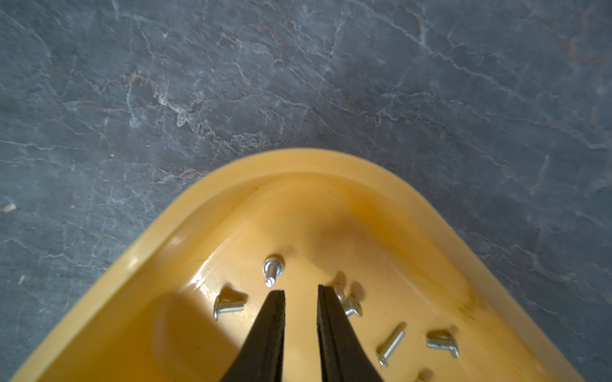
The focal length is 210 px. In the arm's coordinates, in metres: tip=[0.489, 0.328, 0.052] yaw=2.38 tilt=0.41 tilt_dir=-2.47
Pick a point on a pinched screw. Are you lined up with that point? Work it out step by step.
Pinched screw: pixel (273, 265)
Going straight down, the gripper lands at: (300, 276)
Offset right in the picture ≈ -0.015 m
Offset up in the picture ≈ 0.007 m
Picture right, in the arm's axes = (cos(yaw), sin(yaw)) = (cos(2.38), sin(2.38)) = (-0.724, 0.690)
Picture up, in the arm's axes = (-sin(yaw), cos(yaw)) = (-0.690, -0.724)
Move = offset right × picture right + offset up × picture up = -0.015 × (-0.724, 0.690) + 0.007 × (-0.690, -0.724) = (0.006, -0.015) m
New position = tip + move = (0.489, 0.328) + (0.006, -0.015) = (0.495, 0.313) m
Distance to move = √(0.006² + (-0.015)²) = 0.016 m
Lined up (within 0.02 m)? 0.016 < 0.02, so yes
